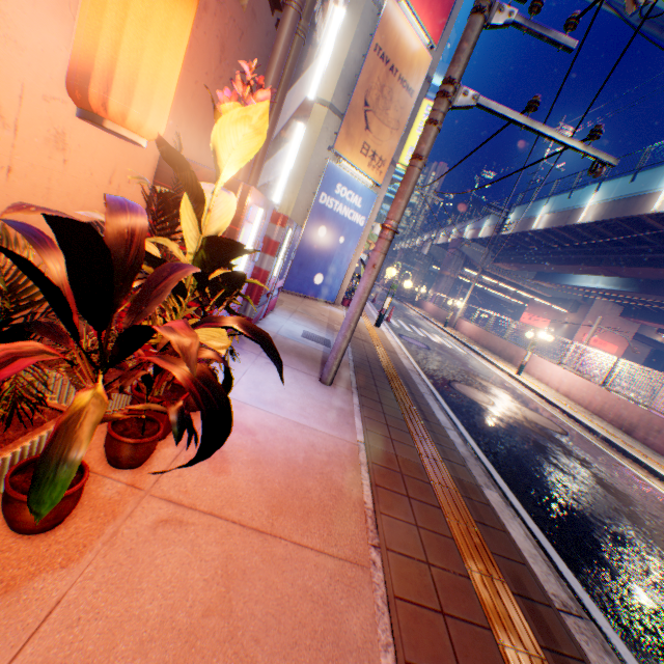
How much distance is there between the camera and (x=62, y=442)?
1.21m

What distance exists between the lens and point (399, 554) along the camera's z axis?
2.38 metres

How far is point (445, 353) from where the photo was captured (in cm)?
1423

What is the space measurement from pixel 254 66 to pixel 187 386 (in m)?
1.96

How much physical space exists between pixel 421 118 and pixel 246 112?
44.8 feet

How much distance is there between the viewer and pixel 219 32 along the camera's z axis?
3.25 meters

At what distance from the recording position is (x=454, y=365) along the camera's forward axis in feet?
39.9

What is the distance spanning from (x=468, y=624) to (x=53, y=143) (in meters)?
3.92

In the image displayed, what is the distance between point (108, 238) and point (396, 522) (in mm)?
2761

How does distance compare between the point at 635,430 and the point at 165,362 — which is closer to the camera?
the point at 165,362

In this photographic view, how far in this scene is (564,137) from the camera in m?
4.19

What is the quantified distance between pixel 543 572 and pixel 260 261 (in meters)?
5.17

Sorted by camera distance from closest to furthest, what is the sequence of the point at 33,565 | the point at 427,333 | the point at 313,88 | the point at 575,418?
1. the point at 33,565
2. the point at 313,88
3. the point at 575,418
4. the point at 427,333

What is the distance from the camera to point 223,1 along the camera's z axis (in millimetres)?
3127

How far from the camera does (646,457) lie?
8.88m

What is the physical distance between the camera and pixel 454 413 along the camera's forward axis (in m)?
6.74

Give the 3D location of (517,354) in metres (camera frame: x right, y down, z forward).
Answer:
(9.98, 1.20, 17.89)

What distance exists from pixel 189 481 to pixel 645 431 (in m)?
13.6

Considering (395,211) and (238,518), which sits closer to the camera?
(238,518)

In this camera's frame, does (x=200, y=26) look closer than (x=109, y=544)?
No

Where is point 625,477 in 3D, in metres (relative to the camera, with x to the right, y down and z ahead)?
(6.26, 3.11, 7.09)

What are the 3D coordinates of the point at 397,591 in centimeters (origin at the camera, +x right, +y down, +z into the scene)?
(41, 163, 209)

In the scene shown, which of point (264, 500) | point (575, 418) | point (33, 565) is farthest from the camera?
point (575, 418)
